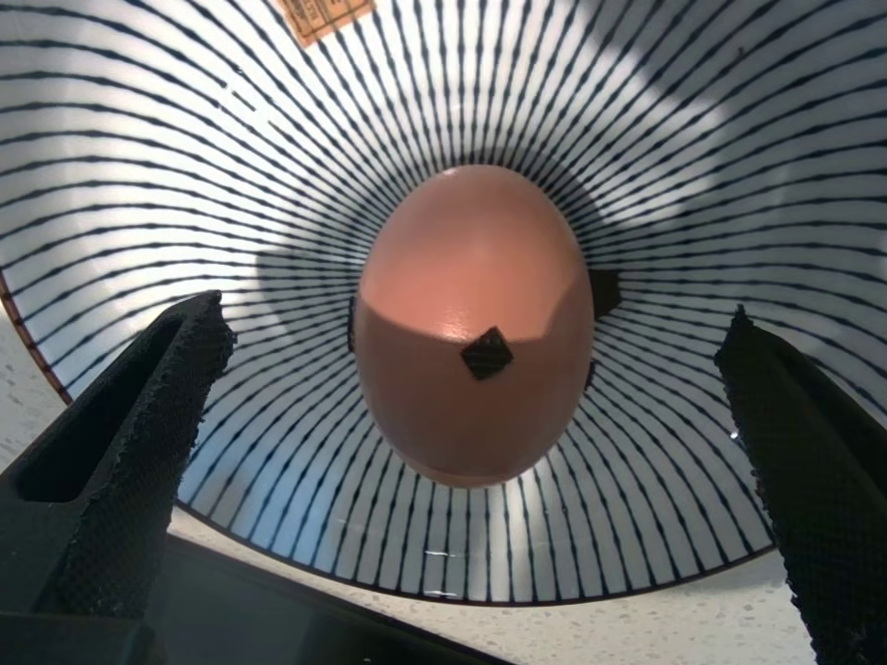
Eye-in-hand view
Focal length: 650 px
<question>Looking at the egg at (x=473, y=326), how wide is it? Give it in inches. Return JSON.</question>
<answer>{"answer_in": 1.7}</answer>
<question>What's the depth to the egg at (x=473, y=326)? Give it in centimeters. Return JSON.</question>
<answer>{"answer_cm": 10.3}</answer>
